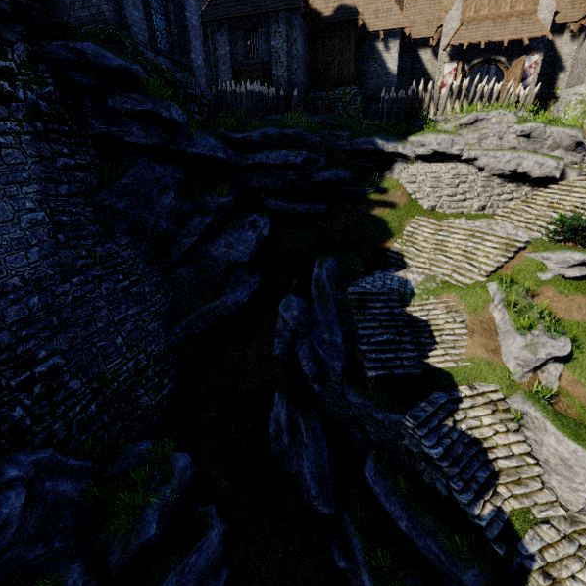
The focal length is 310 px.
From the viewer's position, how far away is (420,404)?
10.6 m

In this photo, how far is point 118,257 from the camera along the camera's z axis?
11.3 meters

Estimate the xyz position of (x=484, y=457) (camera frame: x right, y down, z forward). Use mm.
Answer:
(6191, 5297, 10105)

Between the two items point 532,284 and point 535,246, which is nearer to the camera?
point 532,284

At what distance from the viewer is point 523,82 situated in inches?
835

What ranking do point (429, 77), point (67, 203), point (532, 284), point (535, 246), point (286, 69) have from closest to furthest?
point (67, 203), point (532, 284), point (535, 246), point (286, 69), point (429, 77)

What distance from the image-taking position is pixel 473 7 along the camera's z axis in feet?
67.5

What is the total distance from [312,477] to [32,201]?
12608mm

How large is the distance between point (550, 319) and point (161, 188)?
50.1ft

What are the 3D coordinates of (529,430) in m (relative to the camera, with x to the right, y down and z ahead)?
(7.86, 4.57, 10.37)

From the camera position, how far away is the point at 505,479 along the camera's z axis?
971cm

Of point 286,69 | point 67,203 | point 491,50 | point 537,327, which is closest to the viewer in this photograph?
point 67,203

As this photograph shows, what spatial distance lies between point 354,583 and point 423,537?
3.33m

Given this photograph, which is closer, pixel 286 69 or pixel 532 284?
pixel 532 284

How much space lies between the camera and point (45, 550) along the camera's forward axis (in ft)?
24.2

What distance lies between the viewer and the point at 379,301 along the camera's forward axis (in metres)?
13.7

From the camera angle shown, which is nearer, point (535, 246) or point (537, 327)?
point (537, 327)

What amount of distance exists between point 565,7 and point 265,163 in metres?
25.4

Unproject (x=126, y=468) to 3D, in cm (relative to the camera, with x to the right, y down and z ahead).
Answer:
(-527, 559, 1004)

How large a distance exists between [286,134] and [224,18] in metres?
11.0

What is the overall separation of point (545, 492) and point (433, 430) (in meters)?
3.70

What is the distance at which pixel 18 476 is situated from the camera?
708cm

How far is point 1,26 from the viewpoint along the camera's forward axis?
25.2 feet
